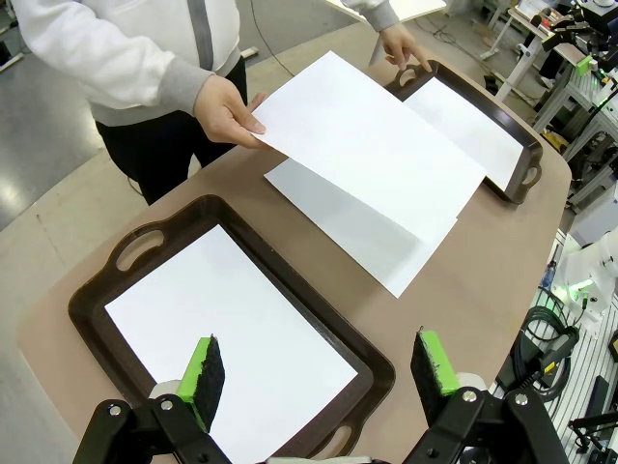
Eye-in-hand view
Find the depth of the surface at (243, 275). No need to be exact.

492 mm

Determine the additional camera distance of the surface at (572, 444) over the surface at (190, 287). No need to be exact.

105 mm

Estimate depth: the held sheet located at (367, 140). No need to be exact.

454 mm

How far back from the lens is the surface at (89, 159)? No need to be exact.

1537 mm

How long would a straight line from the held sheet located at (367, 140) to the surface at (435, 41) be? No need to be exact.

2667 mm

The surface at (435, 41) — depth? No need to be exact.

2439 mm

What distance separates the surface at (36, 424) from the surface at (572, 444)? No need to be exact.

1839 mm

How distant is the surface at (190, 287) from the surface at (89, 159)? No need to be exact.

1517 mm

